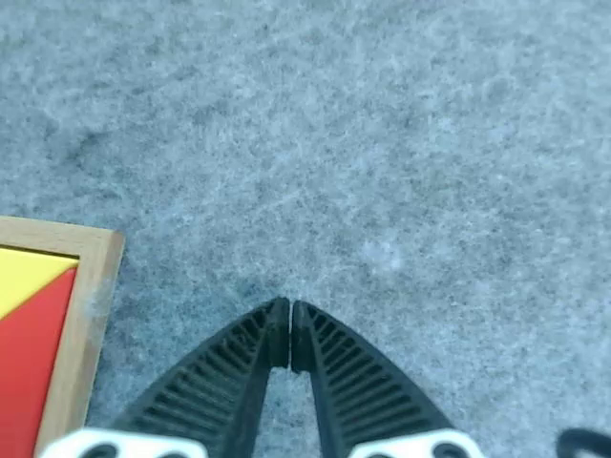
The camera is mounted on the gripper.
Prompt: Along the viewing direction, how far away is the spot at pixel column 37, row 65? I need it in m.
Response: That's 0.171 m.

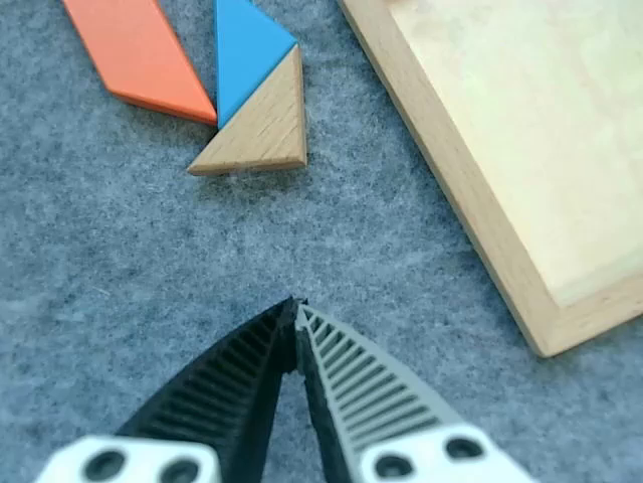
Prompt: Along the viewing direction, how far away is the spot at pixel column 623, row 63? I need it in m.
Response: That's 0.125 m.

